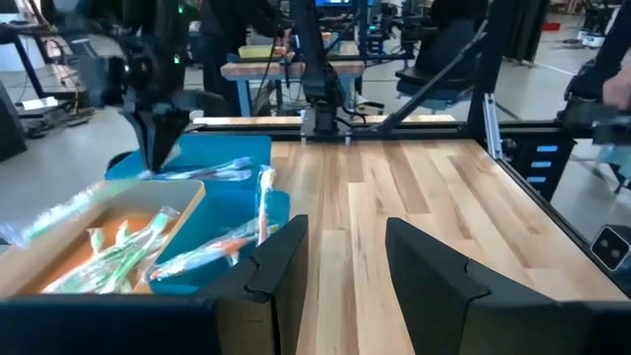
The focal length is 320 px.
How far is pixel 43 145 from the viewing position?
119.80 inches

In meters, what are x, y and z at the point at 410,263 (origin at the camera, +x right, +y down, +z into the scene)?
(0.024, 0.022, 0.082)

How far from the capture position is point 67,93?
12.487 feet

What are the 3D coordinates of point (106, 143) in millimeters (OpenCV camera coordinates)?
(-2034, -356, 3062)

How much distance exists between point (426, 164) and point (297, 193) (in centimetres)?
28.8

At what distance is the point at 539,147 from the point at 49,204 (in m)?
2.76

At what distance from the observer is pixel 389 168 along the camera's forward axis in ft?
2.18

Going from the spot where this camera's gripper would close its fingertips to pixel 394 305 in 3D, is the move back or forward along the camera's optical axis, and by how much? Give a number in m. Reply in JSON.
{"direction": "forward", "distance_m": 0.260}

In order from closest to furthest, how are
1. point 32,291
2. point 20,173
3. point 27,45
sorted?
point 32,291, point 20,173, point 27,45

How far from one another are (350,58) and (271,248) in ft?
6.73

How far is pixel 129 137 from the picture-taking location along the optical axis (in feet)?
10.43

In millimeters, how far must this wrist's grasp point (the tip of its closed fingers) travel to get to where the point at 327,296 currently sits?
300

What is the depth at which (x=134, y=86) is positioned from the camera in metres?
0.35

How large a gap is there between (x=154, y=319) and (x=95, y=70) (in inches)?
14.99

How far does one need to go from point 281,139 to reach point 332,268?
45.8cm

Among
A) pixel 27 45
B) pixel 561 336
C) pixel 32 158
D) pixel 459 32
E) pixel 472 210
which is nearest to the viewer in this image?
pixel 561 336

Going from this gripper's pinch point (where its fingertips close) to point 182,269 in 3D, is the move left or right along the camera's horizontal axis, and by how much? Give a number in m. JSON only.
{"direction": "left", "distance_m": 0.149}

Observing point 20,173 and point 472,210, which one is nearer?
point 472,210

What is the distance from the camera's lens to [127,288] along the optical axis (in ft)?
1.28

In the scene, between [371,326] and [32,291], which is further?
[32,291]

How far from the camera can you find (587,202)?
204.2cm

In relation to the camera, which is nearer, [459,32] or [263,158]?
[263,158]

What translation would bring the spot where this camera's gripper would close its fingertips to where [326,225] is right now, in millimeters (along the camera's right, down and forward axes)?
(5, 52, 395)

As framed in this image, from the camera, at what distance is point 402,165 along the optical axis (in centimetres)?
67.5

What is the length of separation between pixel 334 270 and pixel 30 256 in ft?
1.27

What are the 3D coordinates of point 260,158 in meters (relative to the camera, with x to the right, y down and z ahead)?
(-0.117, -0.046, 0.663)

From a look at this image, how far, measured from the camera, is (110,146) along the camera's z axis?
2.99 metres
